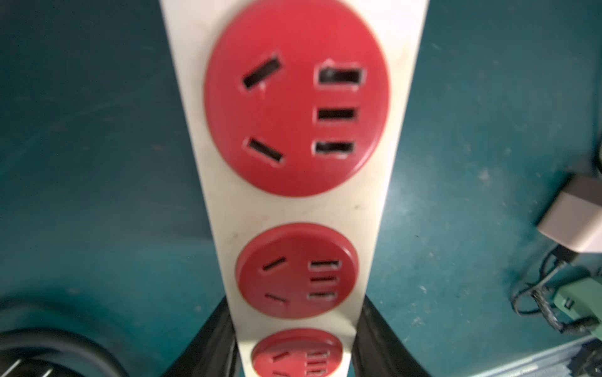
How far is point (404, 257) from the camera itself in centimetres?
14.3

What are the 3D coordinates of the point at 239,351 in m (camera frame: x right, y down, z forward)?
(-0.022, 0.060, 0.080)

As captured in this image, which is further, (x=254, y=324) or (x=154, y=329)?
(x=154, y=329)

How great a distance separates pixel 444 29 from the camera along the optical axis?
3.57 inches

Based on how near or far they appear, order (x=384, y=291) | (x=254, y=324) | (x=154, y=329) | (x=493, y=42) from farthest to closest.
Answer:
(x=384, y=291)
(x=154, y=329)
(x=493, y=42)
(x=254, y=324)

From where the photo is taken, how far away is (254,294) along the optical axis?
64mm

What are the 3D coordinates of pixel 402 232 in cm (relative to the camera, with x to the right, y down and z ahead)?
(6.6, 3.0, 13.4)

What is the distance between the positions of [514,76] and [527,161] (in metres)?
0.057

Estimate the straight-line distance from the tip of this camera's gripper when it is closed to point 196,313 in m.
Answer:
0.071

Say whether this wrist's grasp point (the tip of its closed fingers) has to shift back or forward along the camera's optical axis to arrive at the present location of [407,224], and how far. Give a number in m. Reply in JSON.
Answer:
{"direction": "forward", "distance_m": 0.036}

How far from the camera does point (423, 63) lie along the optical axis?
3.72 inches

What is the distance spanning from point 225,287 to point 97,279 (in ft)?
0.282

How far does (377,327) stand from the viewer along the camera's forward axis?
0.231 feet

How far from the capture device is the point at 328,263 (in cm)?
6.2

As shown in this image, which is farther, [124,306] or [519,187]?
[519,187]

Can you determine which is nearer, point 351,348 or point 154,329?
point 351,348

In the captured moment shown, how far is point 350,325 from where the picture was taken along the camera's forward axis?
7.8 cm

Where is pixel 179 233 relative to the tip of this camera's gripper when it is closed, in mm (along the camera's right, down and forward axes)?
(-58, -27, 8)

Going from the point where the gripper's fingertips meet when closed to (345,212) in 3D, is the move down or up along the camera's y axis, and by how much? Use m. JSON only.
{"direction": "up", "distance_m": 0.043}

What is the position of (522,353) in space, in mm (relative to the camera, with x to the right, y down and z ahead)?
(276, 196, 259)

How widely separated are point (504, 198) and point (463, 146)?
0.059m

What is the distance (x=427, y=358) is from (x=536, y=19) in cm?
26.3

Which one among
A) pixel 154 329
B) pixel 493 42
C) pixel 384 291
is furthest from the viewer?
pixel 384 291

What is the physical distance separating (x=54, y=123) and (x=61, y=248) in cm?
5.4

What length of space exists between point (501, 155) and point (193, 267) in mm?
186

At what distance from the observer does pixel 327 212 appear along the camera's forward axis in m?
0.056

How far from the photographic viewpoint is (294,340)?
74mm
